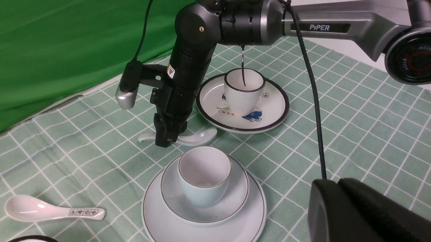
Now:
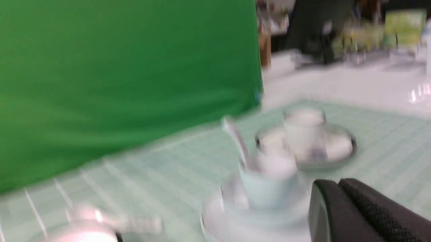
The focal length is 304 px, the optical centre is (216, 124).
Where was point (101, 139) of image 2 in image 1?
[24, 94]
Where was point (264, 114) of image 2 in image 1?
hidden
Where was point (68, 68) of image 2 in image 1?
out of view
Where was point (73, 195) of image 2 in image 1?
[7, 175]
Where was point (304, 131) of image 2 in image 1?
[243, 96]
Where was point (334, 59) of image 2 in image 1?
out of view
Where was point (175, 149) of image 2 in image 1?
[112, 106]
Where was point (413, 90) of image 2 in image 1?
hidden
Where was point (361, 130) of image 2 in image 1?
[297, 84]
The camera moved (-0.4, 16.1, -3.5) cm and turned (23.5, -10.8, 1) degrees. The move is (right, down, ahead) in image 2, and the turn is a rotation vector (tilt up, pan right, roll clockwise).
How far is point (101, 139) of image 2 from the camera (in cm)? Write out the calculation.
Same point in image 1: (24, 94)
Lens distortion: small
Without the rotation = (24, 94) rotated by (-23.5, 10.8, -1) degrees = (91, 222)
Shift in y = 222 - 139 = 83 px
Pixels from centre = 222 - 124 = 98 px
Depth = (focal length × move down - pixels from centre × move ahead) / shift = (304 × 16.1 - 98 × (-3.5)) / 83 = (4894.4 - (-343)) / 83 = 5237.4 / 83 = 63.1 cm
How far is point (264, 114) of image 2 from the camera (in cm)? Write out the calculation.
Same point in image 1: hidden, so can't triangulate
Estimated depth ≈ 77.4 cm
